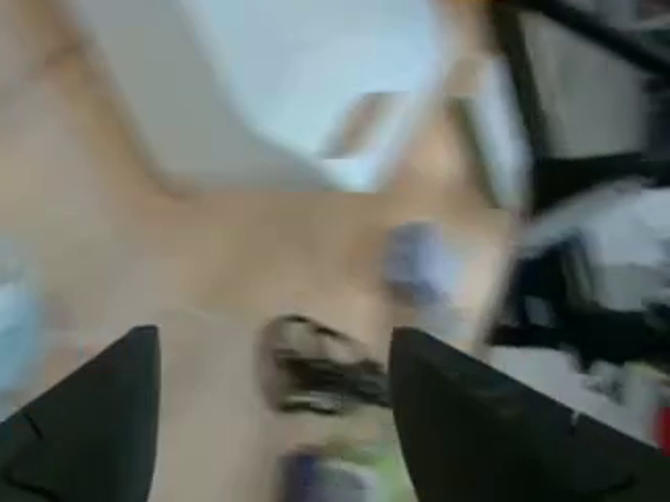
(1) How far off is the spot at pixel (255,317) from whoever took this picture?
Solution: 31.0 centimetres
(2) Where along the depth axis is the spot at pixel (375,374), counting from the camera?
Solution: 41.3 centimetres
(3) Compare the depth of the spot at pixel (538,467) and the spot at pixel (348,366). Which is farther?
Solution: the spot at pixel (348,366)
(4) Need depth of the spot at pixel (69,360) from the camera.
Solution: 21.2 centimetres
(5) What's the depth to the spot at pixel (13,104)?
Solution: 19.8 centimetres
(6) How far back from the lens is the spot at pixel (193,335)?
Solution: 27.0 centimetres
